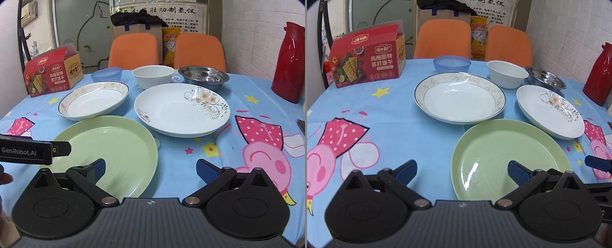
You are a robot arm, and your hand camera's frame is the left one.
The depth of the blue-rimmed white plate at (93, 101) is 33.3 cm.
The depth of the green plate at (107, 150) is 20.5 cm.
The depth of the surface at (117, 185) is 16.0 cm.
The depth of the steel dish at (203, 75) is 38.7 cm.
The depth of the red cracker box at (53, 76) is 39.3 cm.
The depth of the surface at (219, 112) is 25.2 cm.
